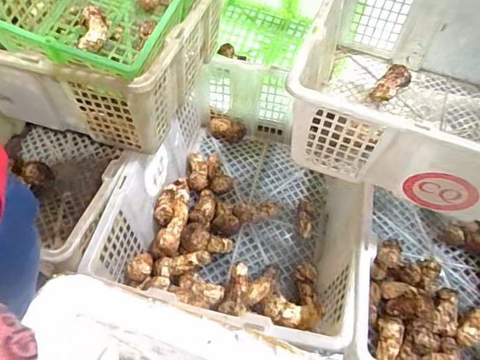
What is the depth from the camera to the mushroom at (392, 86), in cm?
67.5
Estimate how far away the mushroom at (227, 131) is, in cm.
84.9
